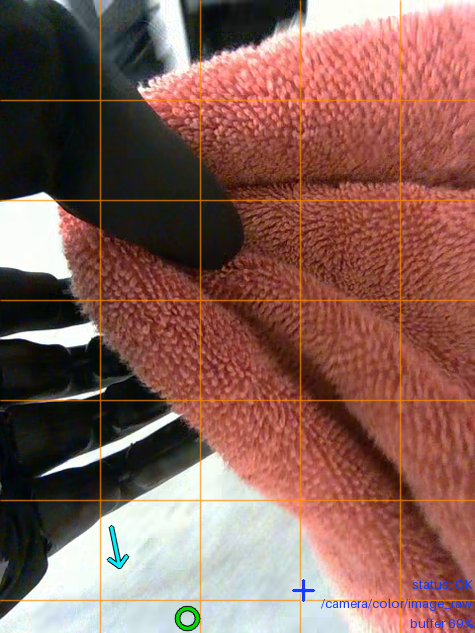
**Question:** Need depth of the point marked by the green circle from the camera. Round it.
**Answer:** 51 centimetres

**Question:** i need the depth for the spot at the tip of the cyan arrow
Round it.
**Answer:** 55 centimetres

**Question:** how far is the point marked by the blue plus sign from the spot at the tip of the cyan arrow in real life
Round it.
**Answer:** 26 centimetres

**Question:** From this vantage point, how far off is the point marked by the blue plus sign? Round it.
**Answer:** 52 centimetres

